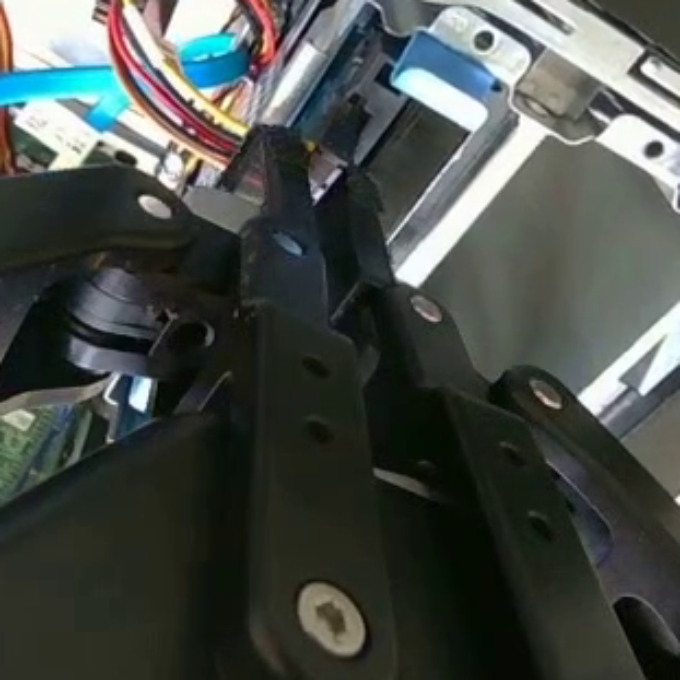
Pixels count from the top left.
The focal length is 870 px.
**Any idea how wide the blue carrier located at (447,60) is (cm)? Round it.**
Around 1 cm across.

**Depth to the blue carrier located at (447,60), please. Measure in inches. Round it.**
Estimated at 6 in.

